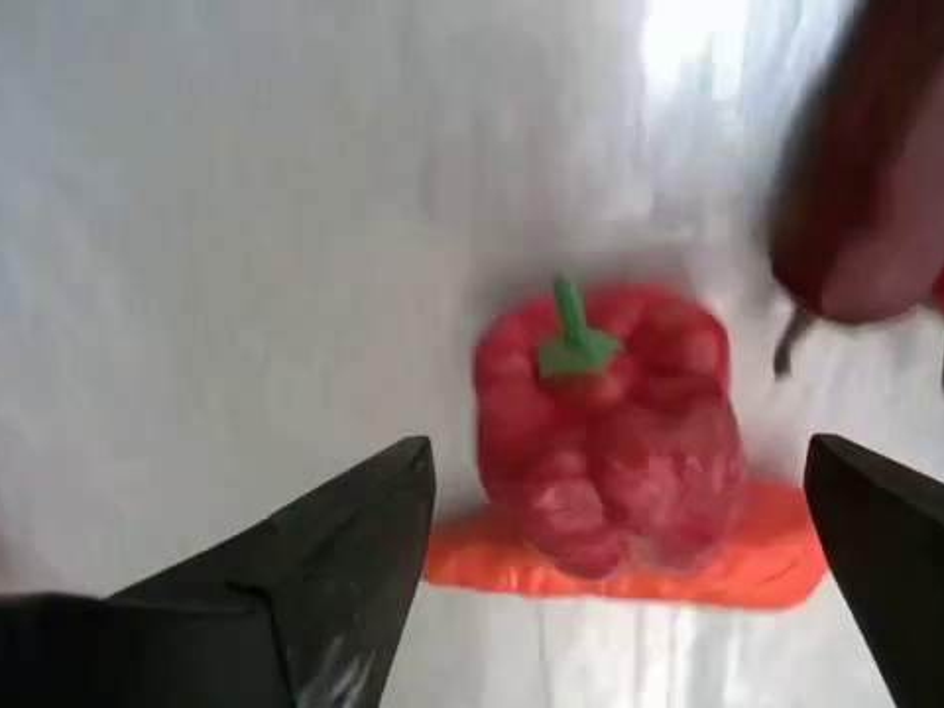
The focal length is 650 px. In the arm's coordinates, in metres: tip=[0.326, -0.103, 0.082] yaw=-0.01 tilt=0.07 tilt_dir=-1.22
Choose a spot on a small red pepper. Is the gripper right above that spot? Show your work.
Small red pepper: at (602, 425)
Going straight down, the gripper lands at: (602, 366)
Gap right in the image ≈ -0.001 m
Gap up in the image ≈ -0.009 m
Image right, in the arm's axes = (cos(yaw), sin(yaw)) = (cos(-0.01), sin(-0.01)) = (1.000, -0.010)
Image up, in the arm's axes = (-sin(yaw), cos(yaw)) = (0.010, 1.000)
Move = gap right × image right + gap up × image up = -0.001 × (1.000, -0.010) + (-0.009) × (0.010, 1.000) = (-0.001, -0.009) m
New position = tip + move = (0.326, -0.103) + (-0.001, -0.009) = (0.325, -0.112) m
Length of the move = √((-0.001)² + (-0.009)²) = 0.009 m
Lined up (within 0.02 m)? 0.009 < 0.02, so yes
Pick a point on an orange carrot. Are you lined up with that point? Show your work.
Orange carrot: at (771, 551)
Going straight down, the gripper lands at: (602, 366)
Gap right in the image ≈ 0.053 m
Gap up in the image ≈ -0.066 m
Image right, in the arm's axes = (cos(yaw), sin(yaw)) = (cos(-0.01), sin(-0.01)) = (1.000, -0.010)
Image up, in the arm's axes = (-sin(yaw), cos(yaw)) = (0.010, 1.000)
Move = gap right × image right + gap up × image up = 0.053 × (1.000, -0.010) + (-0.066) × (0.010, 1.000) = (0.052, -0.067) m
New position = tip + move = (0.326, -0.103) + (0.052, -0.067) = (0.378, -0.170) m
Length of the move = √(0.052² + (-0.067)²) = 0.085 m
Lined up (within 0.02 m)? 0.085 ≥ 0.02, so no
